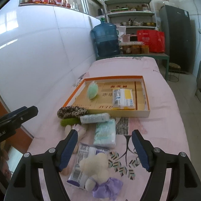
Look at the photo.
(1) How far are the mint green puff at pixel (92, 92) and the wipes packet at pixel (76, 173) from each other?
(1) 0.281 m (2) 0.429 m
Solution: 1
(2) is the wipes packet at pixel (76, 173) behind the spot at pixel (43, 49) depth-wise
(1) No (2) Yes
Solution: 1
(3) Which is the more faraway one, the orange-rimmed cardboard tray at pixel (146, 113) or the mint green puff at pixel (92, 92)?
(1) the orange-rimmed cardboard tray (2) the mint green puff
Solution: 2
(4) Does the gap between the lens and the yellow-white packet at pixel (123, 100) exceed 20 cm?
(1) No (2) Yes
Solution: 2
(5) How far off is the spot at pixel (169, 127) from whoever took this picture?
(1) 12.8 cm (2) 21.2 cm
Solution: 2
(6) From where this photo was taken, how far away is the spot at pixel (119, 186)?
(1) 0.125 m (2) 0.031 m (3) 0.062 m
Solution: 1
